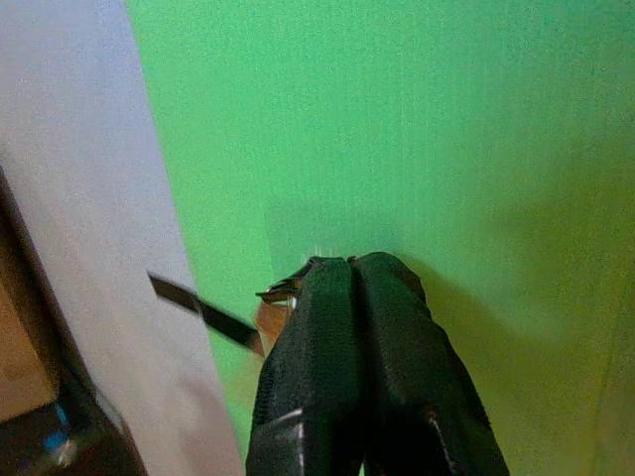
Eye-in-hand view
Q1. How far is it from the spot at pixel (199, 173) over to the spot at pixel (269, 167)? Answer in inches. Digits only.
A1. 1.8

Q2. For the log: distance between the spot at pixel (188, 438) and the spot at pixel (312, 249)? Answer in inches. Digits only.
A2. 10.5

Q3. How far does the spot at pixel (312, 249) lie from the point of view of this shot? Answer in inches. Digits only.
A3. 4.8

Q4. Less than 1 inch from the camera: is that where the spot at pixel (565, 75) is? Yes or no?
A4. no

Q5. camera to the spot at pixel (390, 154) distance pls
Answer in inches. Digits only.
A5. 3.6

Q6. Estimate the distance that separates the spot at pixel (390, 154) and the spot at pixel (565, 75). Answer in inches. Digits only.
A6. 1.4

